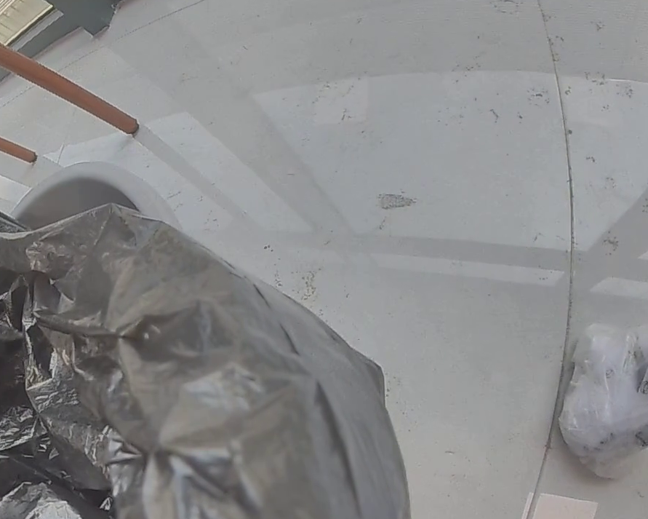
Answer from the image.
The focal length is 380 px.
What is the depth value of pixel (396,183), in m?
0.377 meters
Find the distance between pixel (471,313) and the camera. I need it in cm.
32.5 centimeters
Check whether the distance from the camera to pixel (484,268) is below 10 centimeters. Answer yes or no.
No
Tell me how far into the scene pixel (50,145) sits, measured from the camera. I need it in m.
0.641 meters
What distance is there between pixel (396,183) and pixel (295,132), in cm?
13.4 centimeters
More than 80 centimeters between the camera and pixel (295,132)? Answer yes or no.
No
